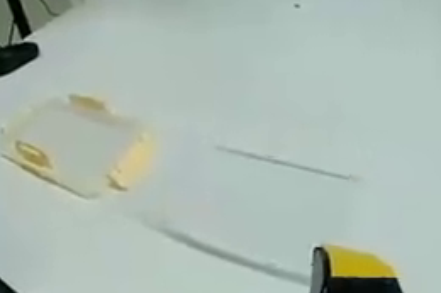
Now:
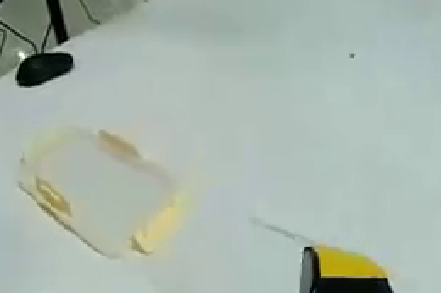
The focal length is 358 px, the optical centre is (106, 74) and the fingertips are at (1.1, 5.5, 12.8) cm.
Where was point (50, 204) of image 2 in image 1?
[30, 162]
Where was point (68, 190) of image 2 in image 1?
[46, 147]
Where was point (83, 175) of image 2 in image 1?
[60, 135]
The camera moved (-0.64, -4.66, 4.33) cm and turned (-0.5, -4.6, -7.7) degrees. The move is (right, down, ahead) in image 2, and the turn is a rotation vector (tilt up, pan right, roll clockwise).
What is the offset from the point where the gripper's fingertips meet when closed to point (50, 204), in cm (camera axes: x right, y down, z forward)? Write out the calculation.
Match in image 1: (30, 162)
Lens distortion: too large to triangulate
Depth ≈ 33.6 cm
Right of the camera ≈ -5.6 cm
Down from the camera ≈ 12.9 cm
Offset = (right, down, depth) - fingertips = (-5.6, 12.9, 33.6) - (1.1, 5.5, 12.8) = (-6.7, 7.4, 20.8) cm
Would closing now pinch that exact spot? no
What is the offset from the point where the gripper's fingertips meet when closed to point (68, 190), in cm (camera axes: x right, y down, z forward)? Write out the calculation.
Match in image 1: (46, 147)
Lens distortion: small
Without the rotation = (46, 147) rotated by (0.5, 4.6, 7.7) degrees = (66, 136)
Shift in y = 136 - 190 = -54 px
Pixels from centre = 136 - 74 = 62 px
Depth = (focal length · move down - pixels from centre · move ahead) / shift = (358 · (-4.66) - 62 · 4.33) / (-54) = (-1668.28 - 268.46) / (-54) = -1936.74 / (-54) = 35.9 cm
Right of the camera ≈ -4.0 cm
Down from the camera ≈ 12.2 cm
Offset = (right, down, depth) - fingertips = (-4.0, 12.2, 35.9) - (1.1, 5.5, 12.8) = (-5.1, 6.7, 23.1) cm
Would closing now pinch that exact spot? no
